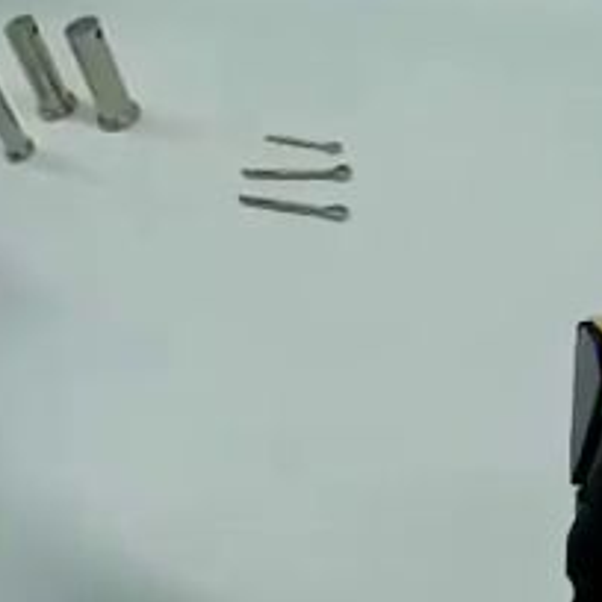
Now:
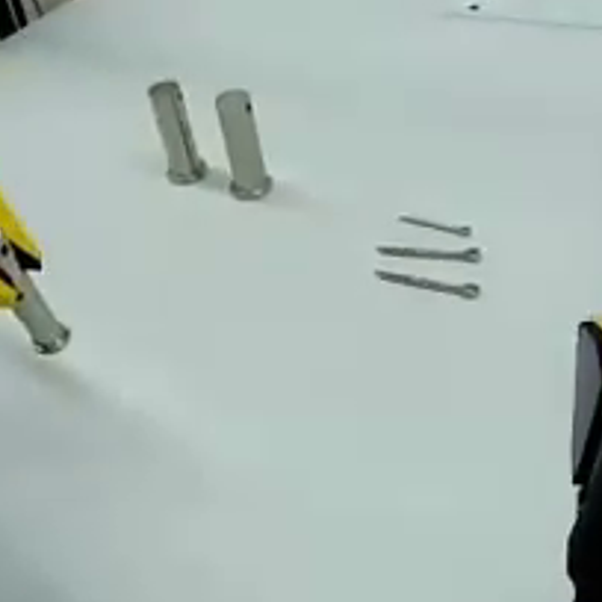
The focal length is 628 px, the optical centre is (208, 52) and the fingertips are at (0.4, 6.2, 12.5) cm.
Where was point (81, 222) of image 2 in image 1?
out of view
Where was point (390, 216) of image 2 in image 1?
[256, 136]
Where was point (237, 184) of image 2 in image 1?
[103, 115]
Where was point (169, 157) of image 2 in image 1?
[36, 93]
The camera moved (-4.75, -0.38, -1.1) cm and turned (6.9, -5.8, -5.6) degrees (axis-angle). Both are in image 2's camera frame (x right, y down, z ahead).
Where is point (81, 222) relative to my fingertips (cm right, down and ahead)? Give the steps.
In image 1: out of view, so can't triangulate
Estimated depth ~ 37.1 cm
Right of the camera ~ -7.9 cm
Down from the camera ~ 10.5 cm
From the fingertips = (right, down, depth) - fingertips = (-7.9, 10.5, 37.1) - (0.4, 6.2, 12.5) = (-8.3, 4.3, 24.6) cm
Between the fingers? no
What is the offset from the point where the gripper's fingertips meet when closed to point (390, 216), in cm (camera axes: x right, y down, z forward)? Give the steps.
In image 1: (256, 136)
Lens distortion: too large to triangulate
Estimated depth ~ 32.1 cm
Right of the camera ~ 9.8 cm
Down from the camera ~ 8.8 cm
From the fingertips = (right, down, depth) - fingertips = (9.8, 8.8, 32.1) - (0.4, 6.2, 12.5) = (9.4, 2.6, 19.6) cm
Between the fingers? no
